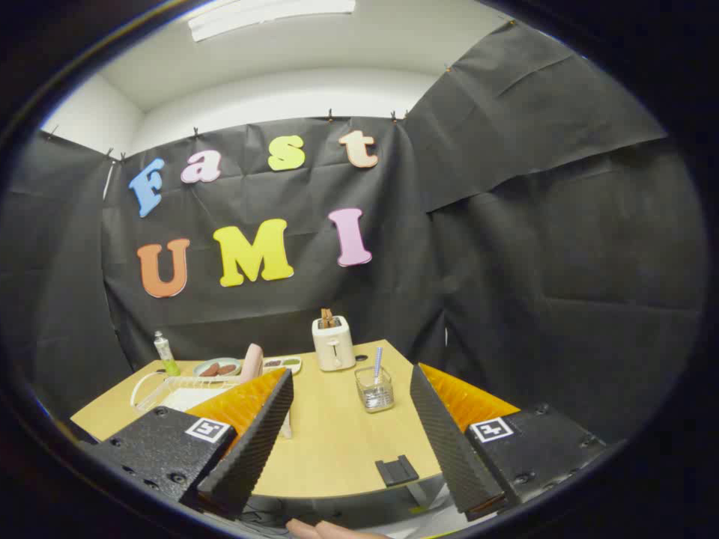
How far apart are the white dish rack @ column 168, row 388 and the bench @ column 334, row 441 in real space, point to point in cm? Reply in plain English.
The segment joining the white dish rack @ column 168, row 388 and the bench @ column 334, row 441 has a length of 58.9 cm.
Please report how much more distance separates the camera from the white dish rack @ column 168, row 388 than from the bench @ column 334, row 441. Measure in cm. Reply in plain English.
The range offset of the white dish rack @ column 168, row 388 beyond the bench @ column 334, row 441 is 14.1 cm.
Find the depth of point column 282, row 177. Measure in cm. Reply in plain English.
In this image, the depth of point column 282, row 177 is roughly 106.7 cm.
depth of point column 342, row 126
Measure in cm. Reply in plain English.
Point column 342, row 126 sits 116.0 cm from the camera.
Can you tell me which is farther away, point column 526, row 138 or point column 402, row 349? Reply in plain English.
Seen from the camera, of point column 526, row 138 and point column 402, row 349 the further one is point column 402, row 349.
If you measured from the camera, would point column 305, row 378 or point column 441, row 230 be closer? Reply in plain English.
Between point column 305, row 378 and point column 441, row 230, the one more in the foreground is point column 305, row 378.
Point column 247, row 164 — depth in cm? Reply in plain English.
Point column 247, row 164 is at a depth of 101.6 cm.
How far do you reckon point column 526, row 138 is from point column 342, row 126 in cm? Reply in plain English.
Measured point to point, point column 526, row 138 and point column 342, row 126 are 101.7 cm apart.
